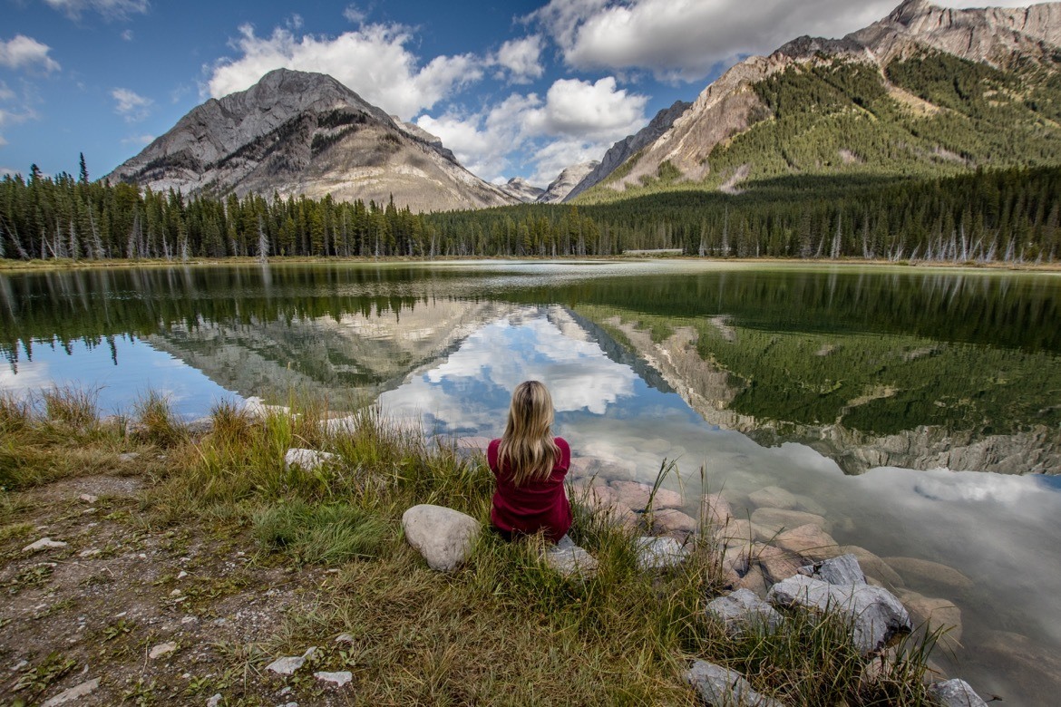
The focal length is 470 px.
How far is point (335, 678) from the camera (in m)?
3.273
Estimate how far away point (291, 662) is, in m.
3.352
